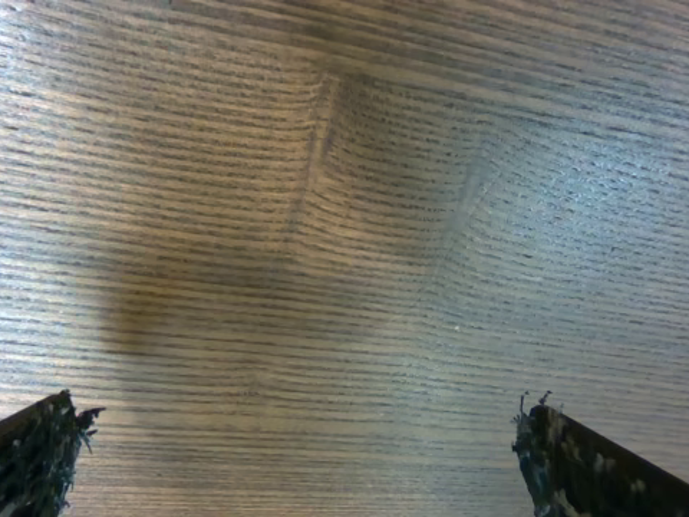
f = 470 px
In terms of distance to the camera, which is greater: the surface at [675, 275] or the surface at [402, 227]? the surface at [675, 275]
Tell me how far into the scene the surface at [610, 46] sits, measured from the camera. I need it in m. 0.100m
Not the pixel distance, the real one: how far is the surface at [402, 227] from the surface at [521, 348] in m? 0.054m
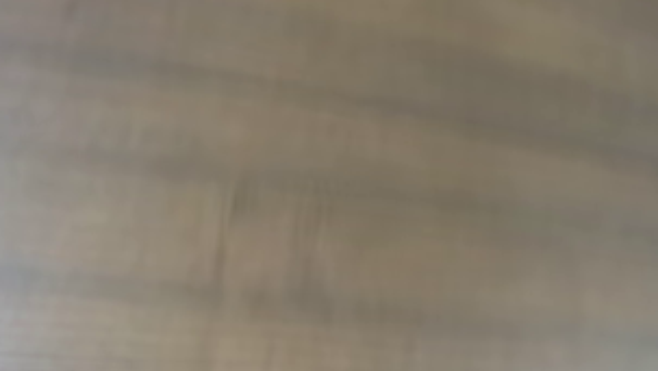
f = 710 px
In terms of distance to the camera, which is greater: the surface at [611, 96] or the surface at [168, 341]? the surface at [611, 96]
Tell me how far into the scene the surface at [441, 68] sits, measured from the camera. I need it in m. 0.361m
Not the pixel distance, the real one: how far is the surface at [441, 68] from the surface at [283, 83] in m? 0.085m
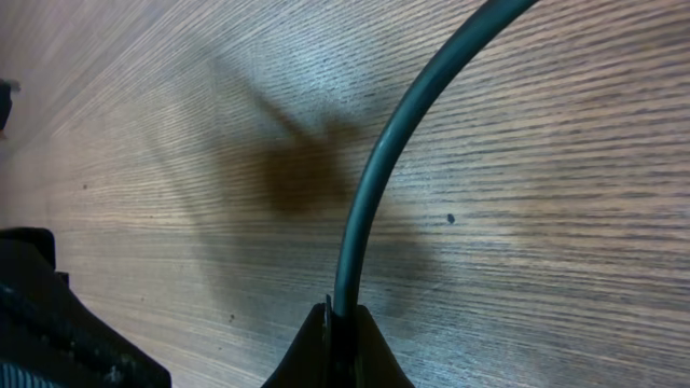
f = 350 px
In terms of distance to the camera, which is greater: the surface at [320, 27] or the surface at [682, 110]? the surface at [320, 27]
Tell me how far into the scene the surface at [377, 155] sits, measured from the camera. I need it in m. 0.072m
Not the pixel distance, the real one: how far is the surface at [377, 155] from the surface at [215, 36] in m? 0.168m
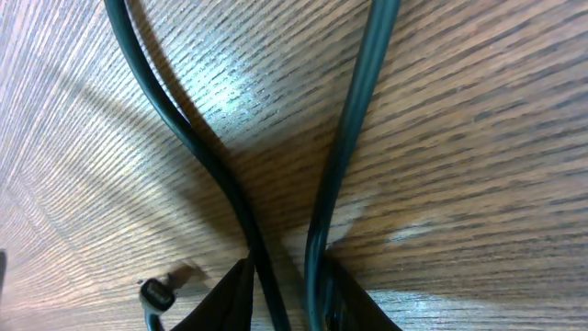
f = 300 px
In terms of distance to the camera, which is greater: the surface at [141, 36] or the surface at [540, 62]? the surface at [141, 36]
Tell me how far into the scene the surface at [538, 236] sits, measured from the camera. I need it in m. 0.065m
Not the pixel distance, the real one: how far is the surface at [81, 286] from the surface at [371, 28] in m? 0.253m
